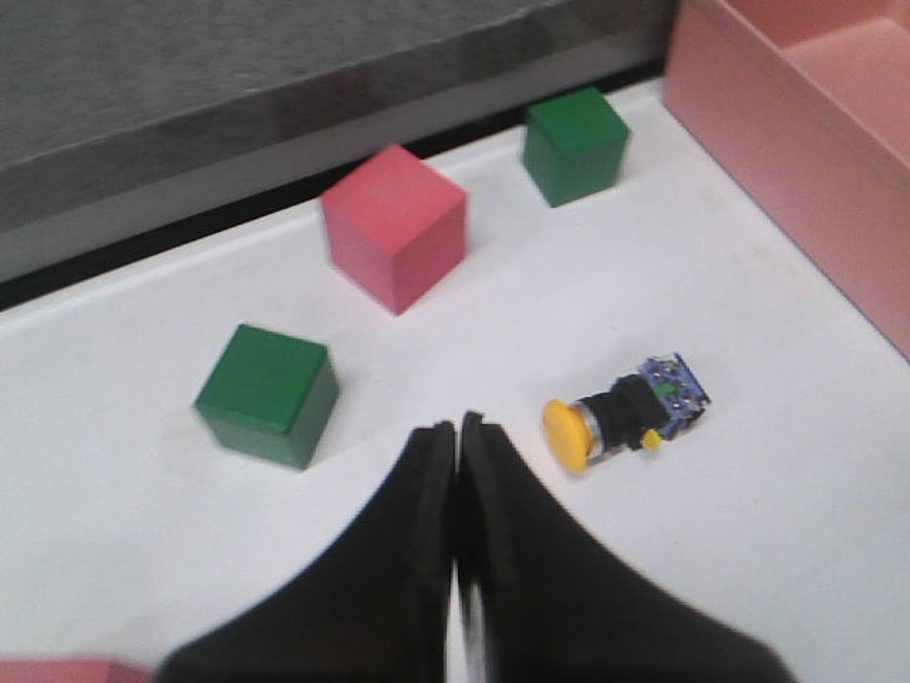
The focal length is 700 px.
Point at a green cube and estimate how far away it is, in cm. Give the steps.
Pixel: (270, 392)
Edge pixels: (210, 377), (328, 412)
Size in pixels = √((328 − 210)² + (412 − 377)²) = 123 px
Real size ≈ 6.0 cm
Distance = focal length × real size / size in pixels = 700 × 6.0 / 123 = 34.1 cm
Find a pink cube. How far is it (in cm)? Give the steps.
Pixel: (393, 214)
Edge pixels: (351, 172), (442, 275)
Size in pixels = √((442 − 351)² + (275 − 172)²) = 137 px
Real size ≈ 7.7 cm
Distance = focal length × real size / size in pixels = 700 × 7.7 / 137 = 39.3 cm
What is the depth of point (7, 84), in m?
0.37
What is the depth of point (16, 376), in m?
0.38
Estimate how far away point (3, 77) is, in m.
0.37
